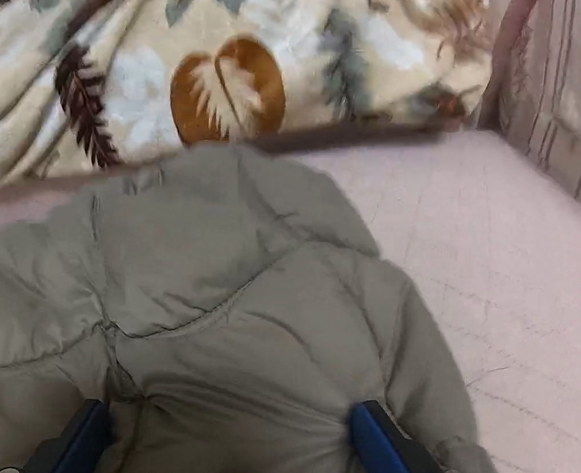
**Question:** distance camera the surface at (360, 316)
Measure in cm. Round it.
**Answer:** 13 centimetres

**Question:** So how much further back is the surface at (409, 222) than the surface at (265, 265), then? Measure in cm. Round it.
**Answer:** 16 centimetres

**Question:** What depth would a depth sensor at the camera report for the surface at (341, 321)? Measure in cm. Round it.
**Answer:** 12 centimetres

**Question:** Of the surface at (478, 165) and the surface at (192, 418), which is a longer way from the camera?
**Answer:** the surface at (478, 165)

